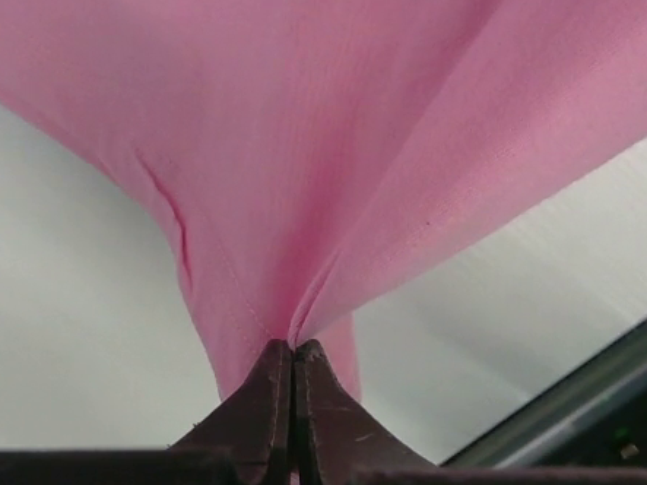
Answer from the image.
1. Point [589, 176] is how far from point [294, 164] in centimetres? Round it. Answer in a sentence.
The estimated distance from point [589, 176] to point [294, 164] is 10 cm.
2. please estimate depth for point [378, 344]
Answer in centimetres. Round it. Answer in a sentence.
Relative to the camera, point [378, 344] sits at a depth of 24 cm.
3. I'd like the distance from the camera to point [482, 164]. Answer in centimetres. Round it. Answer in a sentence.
The photo places point [482, 164] at a depth of 17 cm.
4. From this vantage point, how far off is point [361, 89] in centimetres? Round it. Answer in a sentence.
The depth at point [361, 89] is 19 cm.
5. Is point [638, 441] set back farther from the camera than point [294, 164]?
yes
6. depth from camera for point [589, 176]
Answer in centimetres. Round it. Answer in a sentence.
The camera is separated from point [589, 176] by 20 cm.
